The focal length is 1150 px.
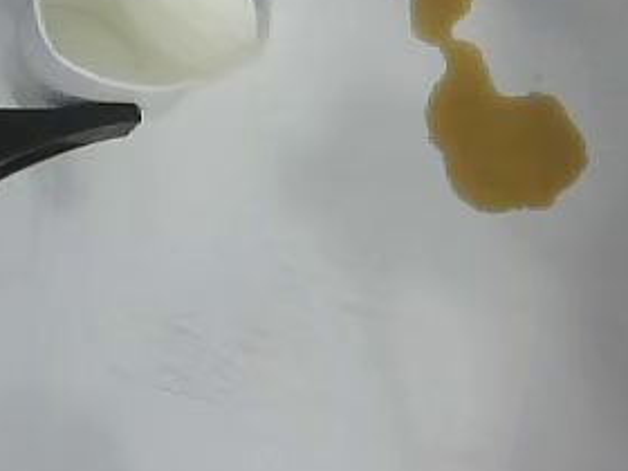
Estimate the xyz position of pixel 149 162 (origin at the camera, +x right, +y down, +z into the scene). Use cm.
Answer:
(-6.5, -2.9, 46.8)

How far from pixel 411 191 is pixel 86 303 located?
0.562ft

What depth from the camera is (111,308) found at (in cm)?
48.1

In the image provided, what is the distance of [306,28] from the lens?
0.417m

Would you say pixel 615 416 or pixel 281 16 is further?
pixel 281 16

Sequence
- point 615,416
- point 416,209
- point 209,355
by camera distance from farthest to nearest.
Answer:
point 209,355 → point 416,209 → point 615,416

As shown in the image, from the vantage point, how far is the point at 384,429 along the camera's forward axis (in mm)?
390

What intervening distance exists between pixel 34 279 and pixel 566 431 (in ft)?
0.863

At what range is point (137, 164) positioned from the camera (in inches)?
18.60

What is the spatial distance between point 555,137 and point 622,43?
0.034 m

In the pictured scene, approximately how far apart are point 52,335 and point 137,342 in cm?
5.4

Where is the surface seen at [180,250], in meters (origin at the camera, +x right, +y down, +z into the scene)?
(-0.052, 0.006, 0.456)

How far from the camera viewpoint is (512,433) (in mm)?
358

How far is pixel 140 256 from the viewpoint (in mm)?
470

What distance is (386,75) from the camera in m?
0.394

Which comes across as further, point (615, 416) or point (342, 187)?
point (342, 187)

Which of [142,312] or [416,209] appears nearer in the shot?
[416,209]

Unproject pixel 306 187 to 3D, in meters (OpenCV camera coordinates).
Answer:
(-0.003, -0.017, 0.416)

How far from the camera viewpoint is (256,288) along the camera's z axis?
0.429 metres

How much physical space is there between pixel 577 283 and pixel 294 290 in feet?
0.372

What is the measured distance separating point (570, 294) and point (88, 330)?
0.225 meters

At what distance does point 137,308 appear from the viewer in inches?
18.52

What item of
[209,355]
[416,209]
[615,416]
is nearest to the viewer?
[615,416]
